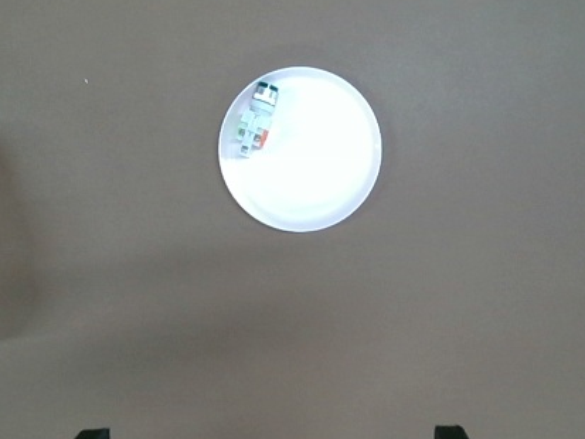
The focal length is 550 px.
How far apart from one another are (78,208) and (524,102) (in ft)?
1.748

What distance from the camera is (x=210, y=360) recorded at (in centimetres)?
67.1

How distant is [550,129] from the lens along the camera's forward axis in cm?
62.4

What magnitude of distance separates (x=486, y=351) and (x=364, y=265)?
0.185 metres

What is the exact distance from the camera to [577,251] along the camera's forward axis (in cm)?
63.9

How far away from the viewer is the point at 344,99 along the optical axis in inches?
24.44

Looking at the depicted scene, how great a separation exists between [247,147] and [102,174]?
179mm

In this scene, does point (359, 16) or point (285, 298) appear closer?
point (359, 16)

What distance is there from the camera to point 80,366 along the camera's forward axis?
678 mm

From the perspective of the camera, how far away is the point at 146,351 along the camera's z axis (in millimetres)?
672

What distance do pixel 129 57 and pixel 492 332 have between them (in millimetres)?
535

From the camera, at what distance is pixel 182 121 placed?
639mm

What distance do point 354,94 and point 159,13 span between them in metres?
0.237

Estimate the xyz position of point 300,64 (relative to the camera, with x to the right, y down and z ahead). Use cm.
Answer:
(1.0, -17.5, 62.6)

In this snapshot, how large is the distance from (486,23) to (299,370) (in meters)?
0.459

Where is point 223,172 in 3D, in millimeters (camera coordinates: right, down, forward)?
(-79, -54, 631)

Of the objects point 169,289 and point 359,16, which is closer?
point 359,16

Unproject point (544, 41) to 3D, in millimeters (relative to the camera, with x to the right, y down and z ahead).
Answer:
(284, -200, 613)

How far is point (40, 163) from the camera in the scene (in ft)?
2.133

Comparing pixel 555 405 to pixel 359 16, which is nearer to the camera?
pixel 359 16

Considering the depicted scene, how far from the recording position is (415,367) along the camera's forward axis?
0.663 m
